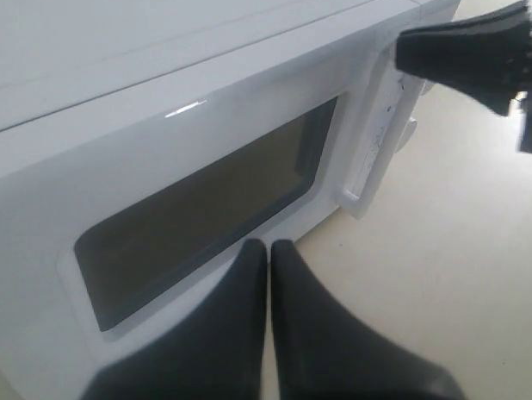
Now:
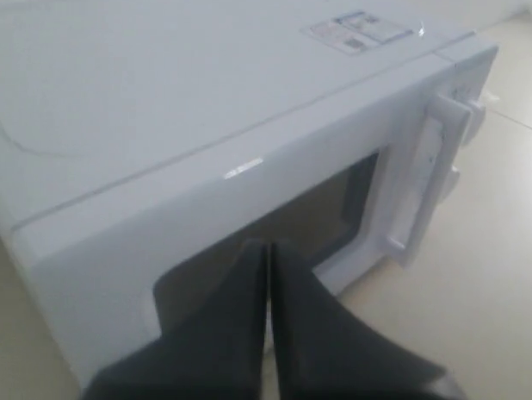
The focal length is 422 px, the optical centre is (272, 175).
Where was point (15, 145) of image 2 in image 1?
out of view
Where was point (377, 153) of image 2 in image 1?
[335, 99]
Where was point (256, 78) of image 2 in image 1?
[203, 8]
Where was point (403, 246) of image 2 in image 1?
[357, 198]
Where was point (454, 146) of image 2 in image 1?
[413, 94]
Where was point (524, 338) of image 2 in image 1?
[467, 286]
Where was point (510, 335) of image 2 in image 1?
[455, 283]
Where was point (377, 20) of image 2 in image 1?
out of view
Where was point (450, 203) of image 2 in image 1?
[404, 156]
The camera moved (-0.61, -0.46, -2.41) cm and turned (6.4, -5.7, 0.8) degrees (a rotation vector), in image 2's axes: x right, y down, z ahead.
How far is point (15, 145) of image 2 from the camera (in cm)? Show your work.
Match in image 1: out of view, so can't triangulate
Depth ≈ 25.2 cm
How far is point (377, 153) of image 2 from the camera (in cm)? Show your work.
Match in image 1: (335, 99)
Lens distortion: small
Corrected for the turn = (335, 99) rotated by (-6.4, 5.7, -0.8) degrees = (377, 145)
Disparity in y = 145 - 153 = -8 px, too small to triangulate
Depth ≈ 35.8 cm
